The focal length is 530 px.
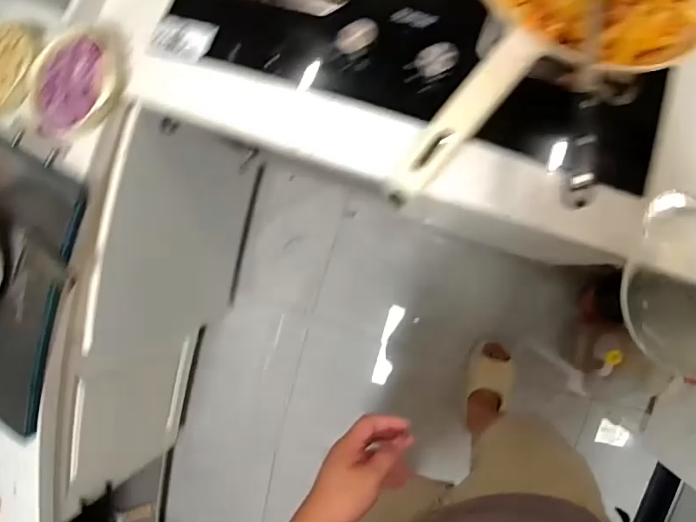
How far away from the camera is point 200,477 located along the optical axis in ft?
4.873

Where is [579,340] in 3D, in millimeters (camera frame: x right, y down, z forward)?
(570, 208, 1232)

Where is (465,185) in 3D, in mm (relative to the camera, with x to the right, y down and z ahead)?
(141, -91, 624)

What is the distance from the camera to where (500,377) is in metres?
1.288

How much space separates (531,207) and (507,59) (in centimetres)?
20.5

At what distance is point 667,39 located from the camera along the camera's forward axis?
0.486m

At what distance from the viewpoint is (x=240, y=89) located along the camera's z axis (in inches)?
26.84

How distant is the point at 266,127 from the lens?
0.686 m

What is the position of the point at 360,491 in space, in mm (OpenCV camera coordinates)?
(1, 211, 462)

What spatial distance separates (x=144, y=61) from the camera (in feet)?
2.334

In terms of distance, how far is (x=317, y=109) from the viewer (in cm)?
64.7

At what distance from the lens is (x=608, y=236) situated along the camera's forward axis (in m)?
0.585

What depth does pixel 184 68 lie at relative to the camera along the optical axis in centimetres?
69.6
